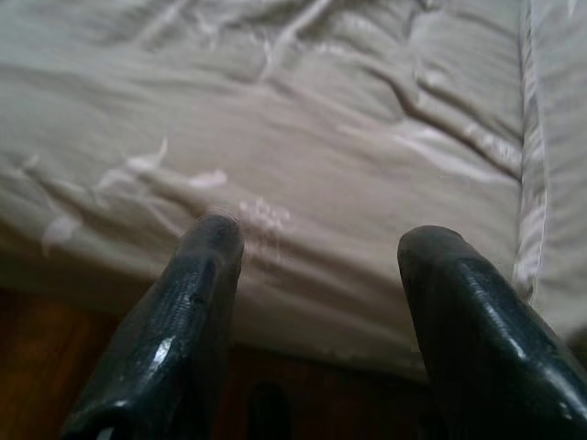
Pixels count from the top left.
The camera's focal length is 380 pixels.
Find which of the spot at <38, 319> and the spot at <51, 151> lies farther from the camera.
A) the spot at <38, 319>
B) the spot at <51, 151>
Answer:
A
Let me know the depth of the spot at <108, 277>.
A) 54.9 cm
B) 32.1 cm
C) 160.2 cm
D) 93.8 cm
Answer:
B
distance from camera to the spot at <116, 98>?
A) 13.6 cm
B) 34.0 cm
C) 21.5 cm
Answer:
B
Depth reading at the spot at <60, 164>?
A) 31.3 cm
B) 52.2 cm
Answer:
A
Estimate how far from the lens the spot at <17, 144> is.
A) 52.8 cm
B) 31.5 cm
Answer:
B
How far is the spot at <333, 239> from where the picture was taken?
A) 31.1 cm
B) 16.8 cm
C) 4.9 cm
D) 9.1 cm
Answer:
A
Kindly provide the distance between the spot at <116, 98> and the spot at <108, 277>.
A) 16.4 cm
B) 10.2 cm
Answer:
A
